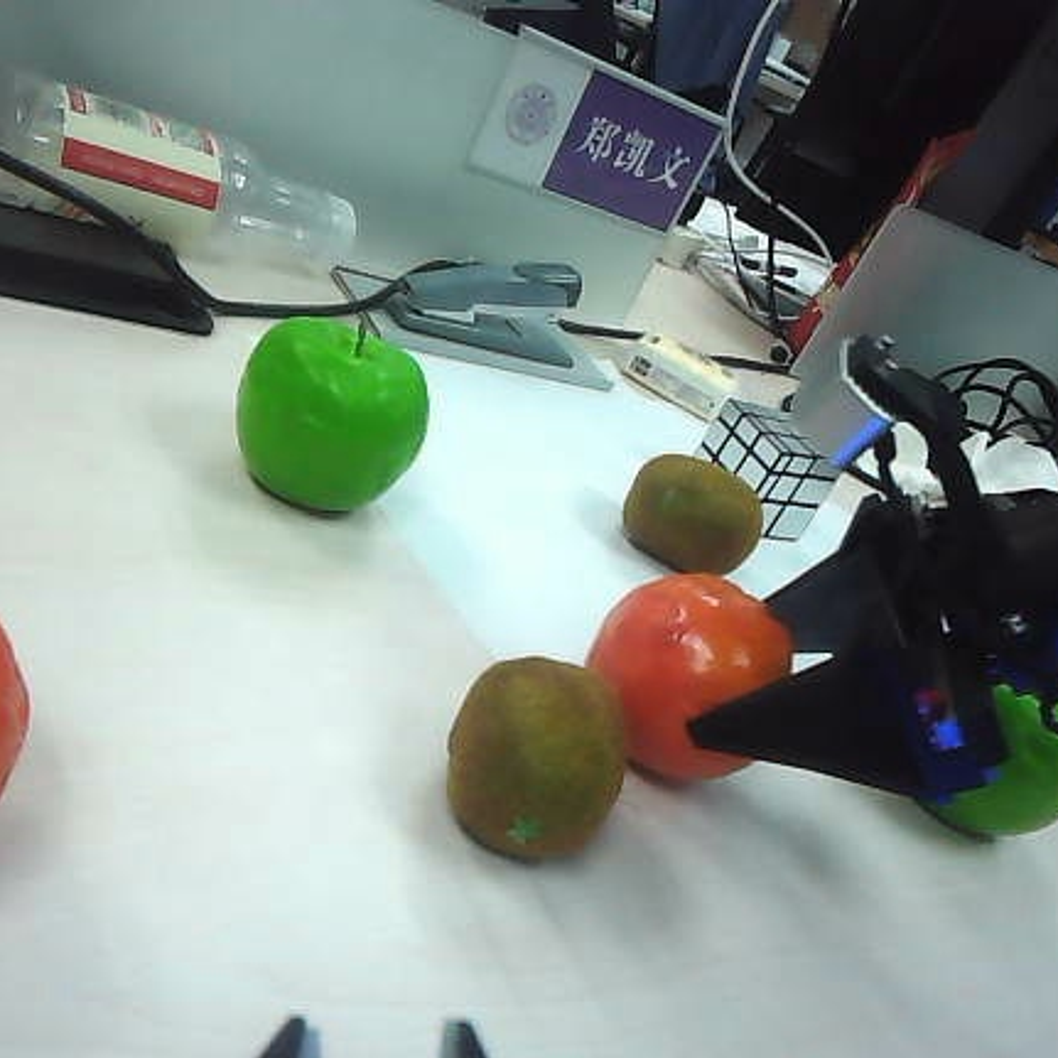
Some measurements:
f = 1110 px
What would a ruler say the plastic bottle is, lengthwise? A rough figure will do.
19 cm
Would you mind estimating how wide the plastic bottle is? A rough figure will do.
6 cm
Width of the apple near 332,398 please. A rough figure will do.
8 cm
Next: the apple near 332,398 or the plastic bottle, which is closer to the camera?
the apple
